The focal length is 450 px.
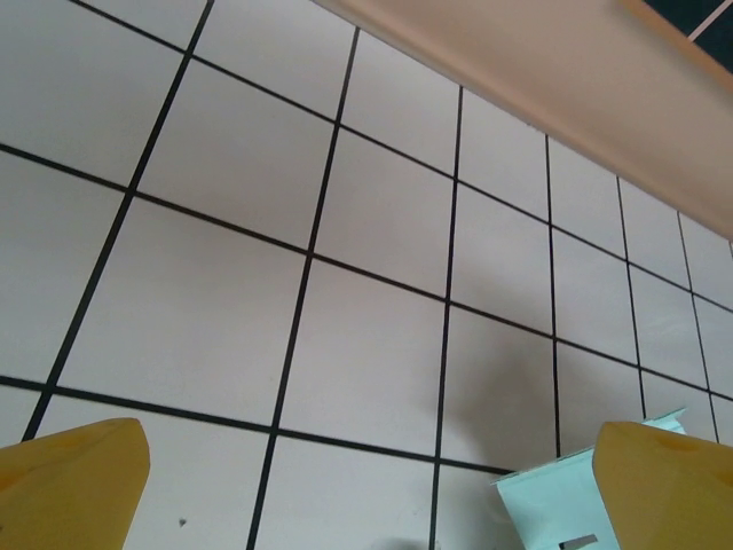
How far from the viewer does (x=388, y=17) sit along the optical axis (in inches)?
14.41

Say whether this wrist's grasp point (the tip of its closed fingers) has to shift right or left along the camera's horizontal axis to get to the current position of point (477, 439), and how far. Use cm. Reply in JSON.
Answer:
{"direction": "right", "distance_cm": 6.9}

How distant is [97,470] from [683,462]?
0.10 m

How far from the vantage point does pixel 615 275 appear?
403 millimetres

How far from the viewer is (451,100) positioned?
373mm

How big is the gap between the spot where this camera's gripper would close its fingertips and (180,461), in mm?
146

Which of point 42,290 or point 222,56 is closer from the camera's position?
point 42,290

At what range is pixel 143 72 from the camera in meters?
0.25

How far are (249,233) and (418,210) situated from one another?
12.3 centimetres

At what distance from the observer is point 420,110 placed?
1.150ft

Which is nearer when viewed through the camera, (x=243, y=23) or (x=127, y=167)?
(x=127, y=167)

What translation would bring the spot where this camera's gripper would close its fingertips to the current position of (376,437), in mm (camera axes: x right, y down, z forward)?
(5, 54, 156)

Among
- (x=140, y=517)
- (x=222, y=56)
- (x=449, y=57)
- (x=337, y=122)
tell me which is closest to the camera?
(x=140, y=517)

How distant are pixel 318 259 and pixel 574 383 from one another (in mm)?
216

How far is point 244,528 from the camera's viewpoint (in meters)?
0.21

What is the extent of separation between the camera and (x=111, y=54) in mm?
248

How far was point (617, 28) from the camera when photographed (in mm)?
357

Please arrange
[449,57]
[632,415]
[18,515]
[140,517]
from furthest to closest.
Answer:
[449,57], [632,415], [140,517], [18,515]

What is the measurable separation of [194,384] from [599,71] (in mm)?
409

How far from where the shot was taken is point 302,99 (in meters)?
0.30

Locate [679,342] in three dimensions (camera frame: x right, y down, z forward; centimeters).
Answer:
(29.4, 6.0, 41.8)

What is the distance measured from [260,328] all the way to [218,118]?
128 mm

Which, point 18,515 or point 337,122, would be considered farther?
point 337,122

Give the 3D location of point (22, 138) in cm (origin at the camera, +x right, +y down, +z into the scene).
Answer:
(-16.3, -6.7, 21.4)

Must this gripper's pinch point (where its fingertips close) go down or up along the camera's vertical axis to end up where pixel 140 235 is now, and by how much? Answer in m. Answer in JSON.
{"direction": "up", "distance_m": 0.055}

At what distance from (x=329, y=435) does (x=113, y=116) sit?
0.669 ft

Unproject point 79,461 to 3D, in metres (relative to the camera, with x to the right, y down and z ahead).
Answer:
(-0.047, 0.030, 0.074)
